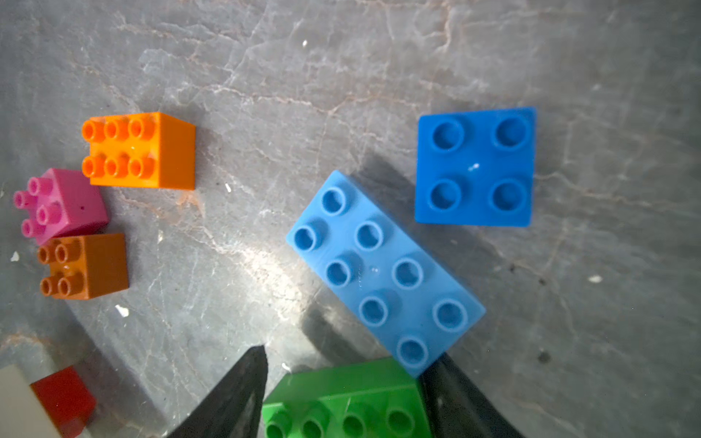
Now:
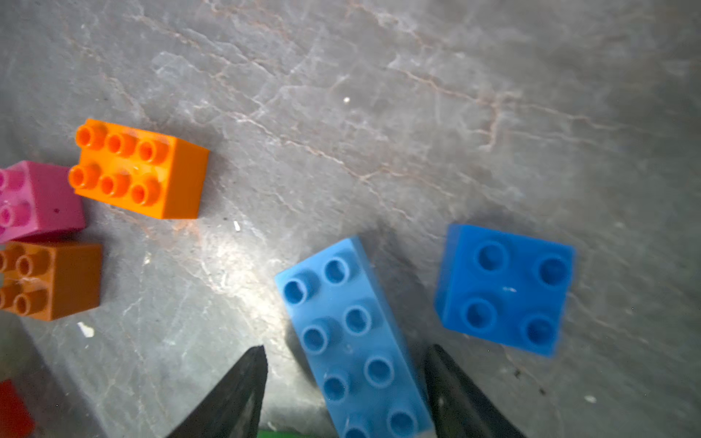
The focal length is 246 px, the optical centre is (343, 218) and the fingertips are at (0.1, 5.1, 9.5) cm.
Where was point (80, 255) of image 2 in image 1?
[106, 242]
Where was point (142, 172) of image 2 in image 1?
[138, 150]
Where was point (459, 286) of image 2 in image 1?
[422, 175]
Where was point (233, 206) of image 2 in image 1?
[222, 170]
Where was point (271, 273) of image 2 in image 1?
[264, 223]
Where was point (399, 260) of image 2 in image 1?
[377, 182]
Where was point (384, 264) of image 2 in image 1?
[365, 188]
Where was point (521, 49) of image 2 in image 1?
out of view
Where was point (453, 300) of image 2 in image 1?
[419, 190]
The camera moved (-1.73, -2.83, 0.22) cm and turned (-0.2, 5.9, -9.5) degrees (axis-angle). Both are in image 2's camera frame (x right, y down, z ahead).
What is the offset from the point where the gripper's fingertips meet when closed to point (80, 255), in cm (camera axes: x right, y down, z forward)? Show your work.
Same point in image 1: (106, 242)
Lens distortion: small
With the camera's turn undone = (106, 242) rotated by (0.2, -5.9, 9.5) degrees = (51, 198)
Parallax in y = 198 - 255 = -57 px
Pixels from centre = 198 - 218 = -20 px
Depth = (focal length · move down - pixels from centre · move ahead) / parallax = (246 · (-2.83) - (-20) · 0.22) / (-57) = (-696.18 - (-4.4)) / (-57) = -691.78 / (-57) = 12.1 cm
Right of the camera = (x - centre x) · depth / focal length = (80 - 343) · 12.1 / 246 = -12.9 cm
Down from the camera = (y - centre y) · depth / focal length = (255 - 218) · 12.1 / 246 = 1.8 cm
Offset = (right, down, depth) - fingertips = (-12.9, 1.8, 12.1) - (0.1, 5.1, 9.5) = (-13.0, -3.3, 2.6) cm
Between the fingers? no
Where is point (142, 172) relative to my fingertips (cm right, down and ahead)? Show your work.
Same point in image 1: (138, 150)
Lens distortion: small
With the camera's turn undone = (138, 150) rotated by (0.2, -5.9, 9.5) degrees = (107, 104)
Parallax in y = 104 - 172 = -68 px
Pixels from centre = 104 - 218 = -114 px
Depth = (focal length · move down - pixels from centre · move ahead) / parallax = (246 · (-2.83) - (-114) · 0.22) / (-68) = (-696.18 - (-25.08)) / (-68) = -671.1 / (-68) = 9.9 cm
Right of the camera ≈ -8.1 cm
Down from the camera ≈ -1.7 cm
Offset = (right, down, depth) - fingertips = (-8.1, -1.7, 9.9) - (0.1, 5.1, 9.5) = (-8.2, -6.8, 0.4) cm
Between the fingers? no
